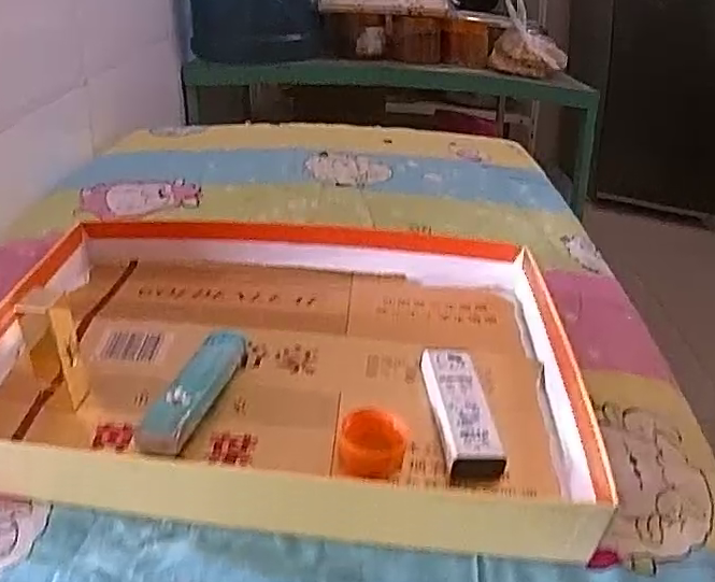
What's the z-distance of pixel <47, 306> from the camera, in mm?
~269 millimetres

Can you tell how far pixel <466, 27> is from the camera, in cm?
~127.7 centimetres

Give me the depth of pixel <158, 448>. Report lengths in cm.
~27.3 centimetres

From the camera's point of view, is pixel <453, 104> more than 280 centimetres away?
No

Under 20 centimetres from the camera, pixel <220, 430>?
No

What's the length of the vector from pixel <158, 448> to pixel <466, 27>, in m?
~1.222 metres

